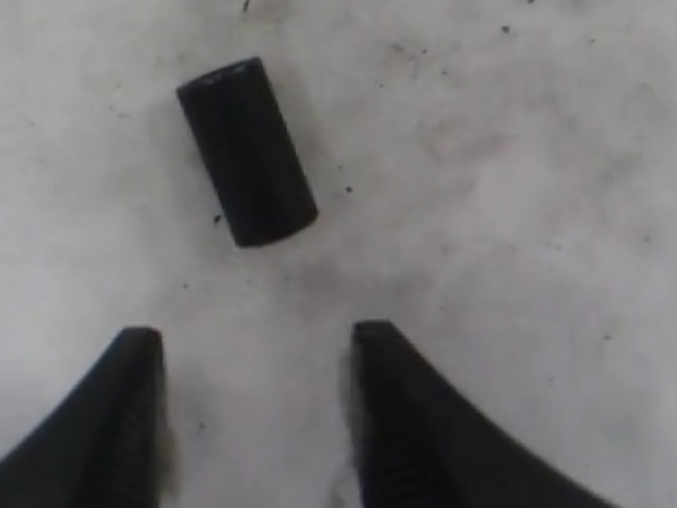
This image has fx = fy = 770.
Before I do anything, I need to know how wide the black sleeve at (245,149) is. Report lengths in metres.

Width-wise, the black sleeve at (245,149) comes in at 0.017 metres.

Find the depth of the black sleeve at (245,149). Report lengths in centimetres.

Looking through the camera, the black sleeve at (245,149) is about 14.6 centimetres away.

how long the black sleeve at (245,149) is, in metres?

From one end to the other, the black sleeve at (245,149) is roughly 0.035 metres.

